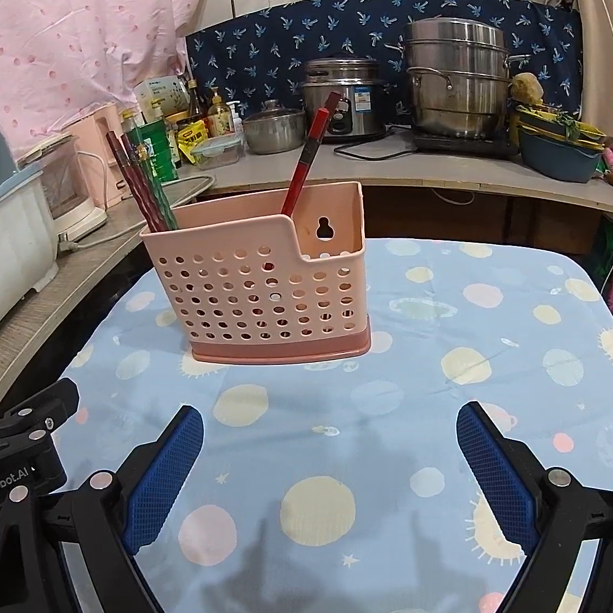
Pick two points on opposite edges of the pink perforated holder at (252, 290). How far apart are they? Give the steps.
True size ~ 15.9 cm
Opposite edges: (249, 193), (271, 363)
Size in pixels = sqrt((271 - 249)**2 + (363 - 193)**2) = 171 px
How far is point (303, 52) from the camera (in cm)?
89.8
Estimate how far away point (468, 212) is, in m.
0.71
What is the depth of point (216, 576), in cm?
16.9
